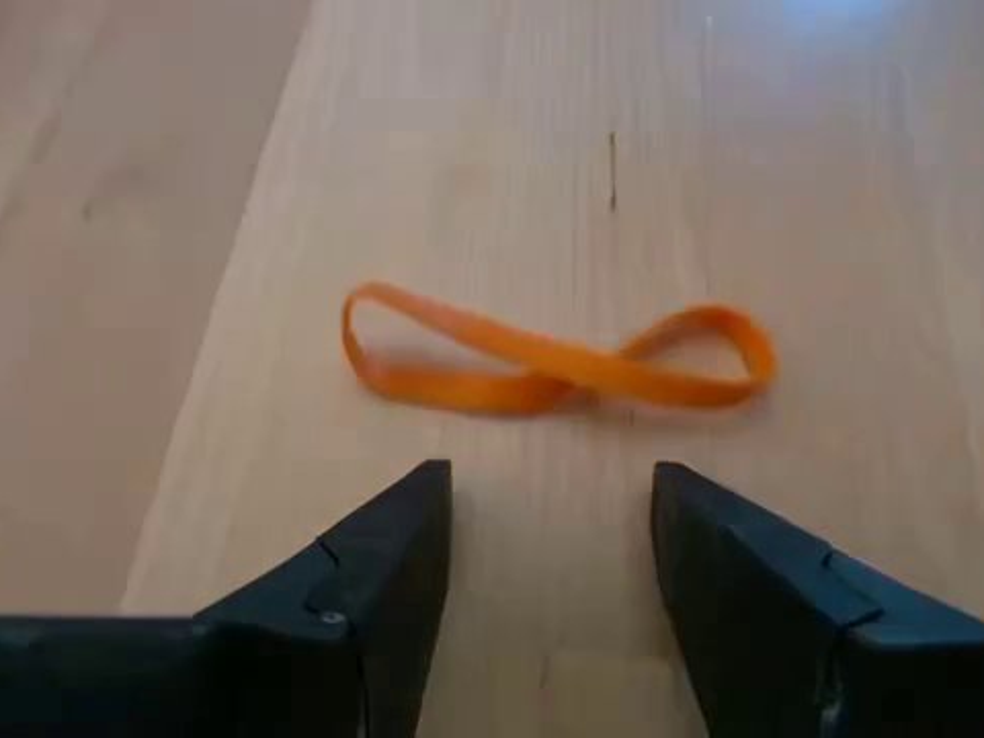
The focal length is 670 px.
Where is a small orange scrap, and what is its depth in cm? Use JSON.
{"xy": [572, 367], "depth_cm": 11.1}
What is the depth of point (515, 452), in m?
0.11
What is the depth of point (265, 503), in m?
0.10
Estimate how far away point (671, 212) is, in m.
0.13
